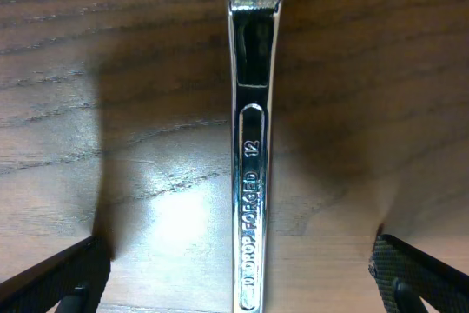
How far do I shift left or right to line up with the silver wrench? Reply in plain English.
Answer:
Roughly 0.4 cm to the right for the silver wrench.
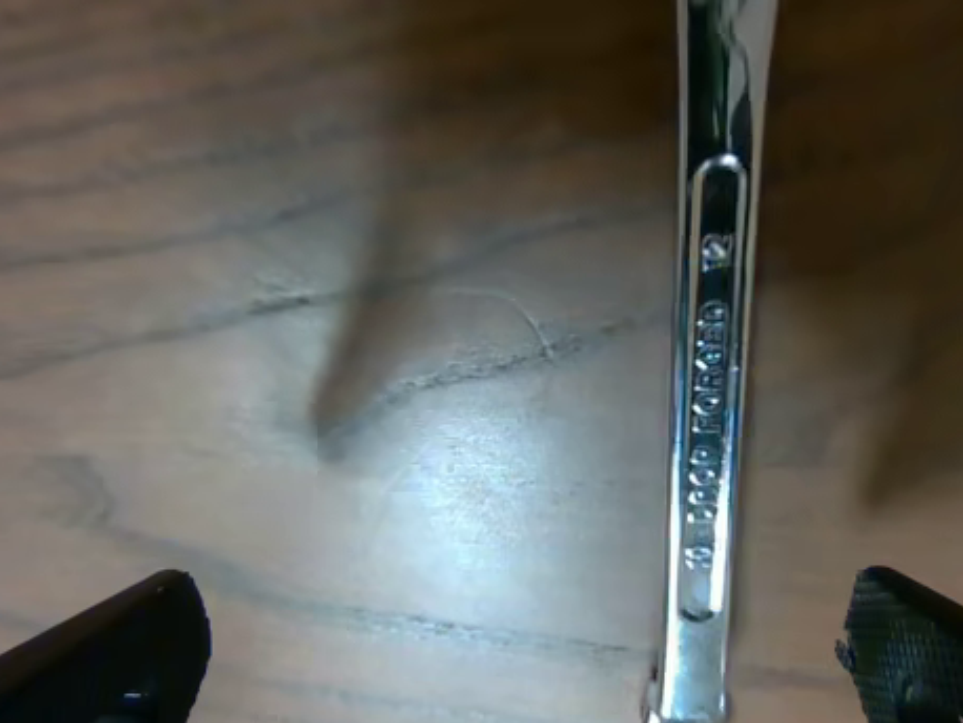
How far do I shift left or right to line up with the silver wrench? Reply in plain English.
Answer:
Roughly 2.5 cm to the right for the silver wrench.
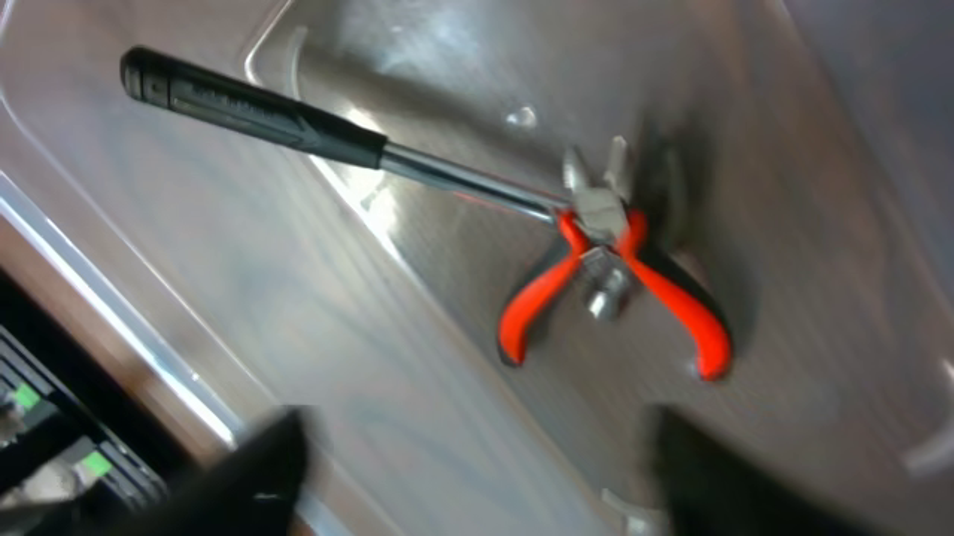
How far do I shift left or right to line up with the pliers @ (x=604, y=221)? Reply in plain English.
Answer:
Roughly 4.2 cm to the right for the pliers @ (x=604, y=221).
